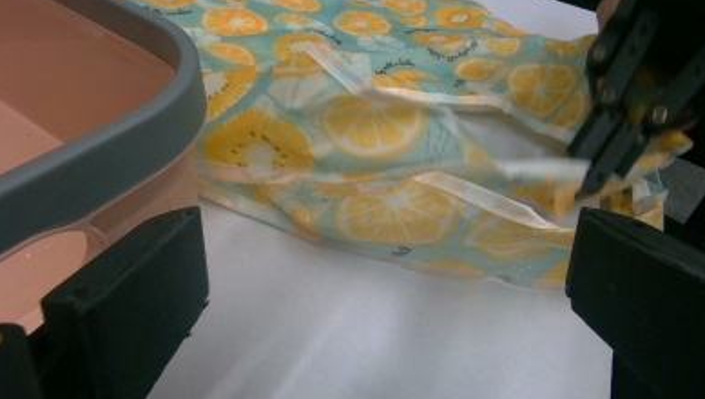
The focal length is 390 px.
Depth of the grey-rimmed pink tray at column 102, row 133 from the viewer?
Depth: 7.9 centimetres.
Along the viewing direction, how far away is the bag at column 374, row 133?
17.0 centimetres or so.
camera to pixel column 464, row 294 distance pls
Maybe 17.5 centimetres.
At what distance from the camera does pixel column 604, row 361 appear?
Roughly 16.4 centimetres from the viewpoint.
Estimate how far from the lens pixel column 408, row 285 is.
17.4 centimetres from the camera.
